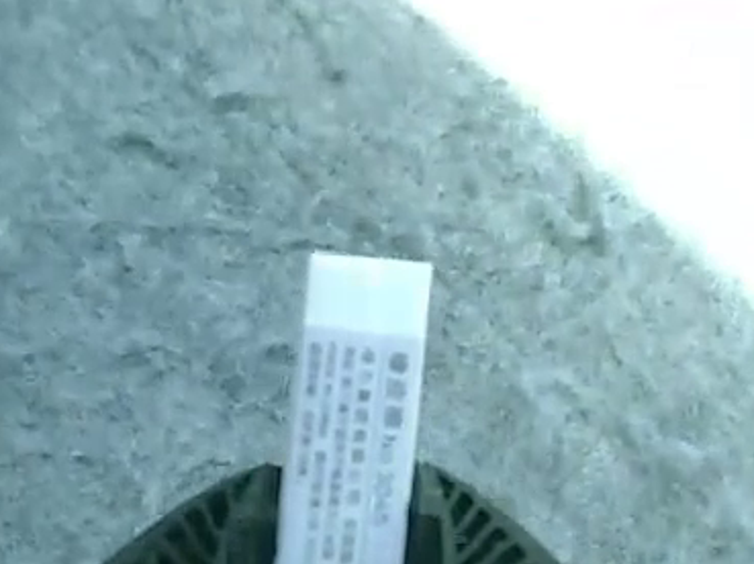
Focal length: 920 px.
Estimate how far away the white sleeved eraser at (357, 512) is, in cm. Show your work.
True size ≈ 1.7 cm
Endpoints: (280, 505), (408, 518)
Size in pixels = √((408 - 280)² + (518 - 505)²) = 129 px
Depth = focal length · true size / size in pixels = 920 · 1.7 / 129 = 12.1 cm
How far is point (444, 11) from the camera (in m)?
0.20
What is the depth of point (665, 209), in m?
0.20
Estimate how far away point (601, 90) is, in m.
0.20
